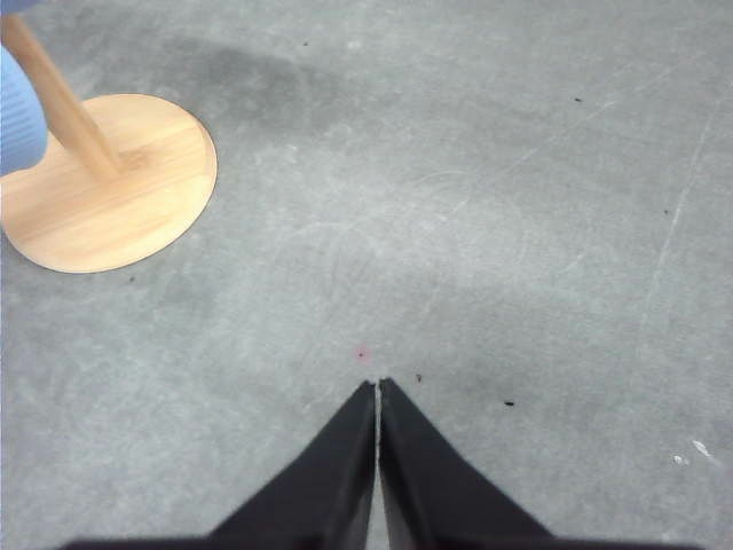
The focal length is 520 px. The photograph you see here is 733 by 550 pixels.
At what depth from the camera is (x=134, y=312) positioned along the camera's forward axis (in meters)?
0.329

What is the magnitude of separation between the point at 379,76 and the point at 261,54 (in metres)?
0.102

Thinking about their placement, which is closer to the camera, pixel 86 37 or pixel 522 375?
pixel 522 375

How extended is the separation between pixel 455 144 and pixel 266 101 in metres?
0.153

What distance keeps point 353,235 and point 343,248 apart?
1.2cm

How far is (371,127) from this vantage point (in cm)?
39.5

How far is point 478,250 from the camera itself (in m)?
0.345

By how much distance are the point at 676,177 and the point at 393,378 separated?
248mm

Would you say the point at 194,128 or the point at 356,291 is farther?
the point at 194,128

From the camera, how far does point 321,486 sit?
79mm

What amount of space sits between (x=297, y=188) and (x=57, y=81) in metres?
0.153

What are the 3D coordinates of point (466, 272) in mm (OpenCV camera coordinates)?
(59, -1, 337)

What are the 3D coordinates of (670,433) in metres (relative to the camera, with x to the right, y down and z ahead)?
(0.163, 0.089, 0.289)

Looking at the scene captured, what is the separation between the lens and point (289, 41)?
44.1 centimetres

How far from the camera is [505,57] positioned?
0.426 metres

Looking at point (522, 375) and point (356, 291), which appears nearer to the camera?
point (522, 375)

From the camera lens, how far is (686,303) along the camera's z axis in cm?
32.4

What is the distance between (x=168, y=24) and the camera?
45.3 cm

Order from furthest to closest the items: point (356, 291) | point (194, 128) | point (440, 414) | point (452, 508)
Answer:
1. point (194, 128)
2. point (356, 291)
3. point (440, 414)
4. point (452, 508)

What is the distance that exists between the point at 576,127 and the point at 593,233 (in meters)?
0.093

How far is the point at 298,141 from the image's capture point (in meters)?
0.390

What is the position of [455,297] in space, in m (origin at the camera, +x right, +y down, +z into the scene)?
(0.050, 0.015, 0.329)

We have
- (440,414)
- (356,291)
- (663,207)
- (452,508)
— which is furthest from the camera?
(663,207)
